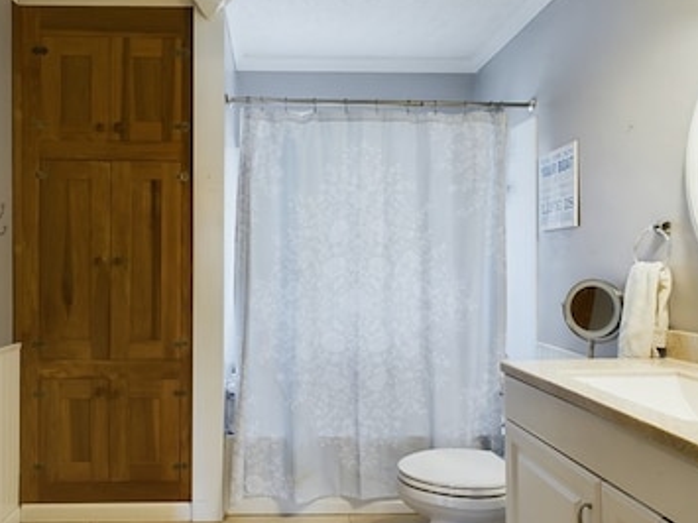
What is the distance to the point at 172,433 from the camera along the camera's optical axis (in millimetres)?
2774

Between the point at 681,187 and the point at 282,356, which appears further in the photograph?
the point at 282,356

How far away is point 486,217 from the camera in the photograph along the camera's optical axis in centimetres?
294

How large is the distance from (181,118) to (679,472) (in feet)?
7.40

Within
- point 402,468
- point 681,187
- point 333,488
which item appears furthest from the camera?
point 333,488

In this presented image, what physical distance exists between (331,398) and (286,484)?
0.44m

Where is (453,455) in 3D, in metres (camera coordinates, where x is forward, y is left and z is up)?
(2.59, -0.40, -0.76)

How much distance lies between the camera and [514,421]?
1.84 meters

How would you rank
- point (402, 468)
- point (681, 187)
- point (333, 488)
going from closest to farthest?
point (681, 187), point (402, 468), point (333, 488)

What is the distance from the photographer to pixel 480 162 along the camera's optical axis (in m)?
2.92

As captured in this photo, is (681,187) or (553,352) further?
(553,352)

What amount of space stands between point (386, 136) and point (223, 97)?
0.76 metres

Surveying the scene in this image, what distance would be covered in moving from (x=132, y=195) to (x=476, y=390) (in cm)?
178

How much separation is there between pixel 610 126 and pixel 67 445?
2552 millimetres

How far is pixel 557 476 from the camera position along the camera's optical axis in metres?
1.58

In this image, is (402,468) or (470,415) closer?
(402,468)

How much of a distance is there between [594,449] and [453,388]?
155cm

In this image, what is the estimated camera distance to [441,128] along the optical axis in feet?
9.43

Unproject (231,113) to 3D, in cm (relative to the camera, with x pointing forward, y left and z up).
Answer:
(343, 67, 84)

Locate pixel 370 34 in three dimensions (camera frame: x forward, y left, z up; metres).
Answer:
(3.31, -0.11, 1.23)

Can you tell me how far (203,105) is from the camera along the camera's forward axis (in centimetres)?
268

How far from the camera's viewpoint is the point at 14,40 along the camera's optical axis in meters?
2.56

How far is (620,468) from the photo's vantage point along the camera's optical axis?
1.31 m
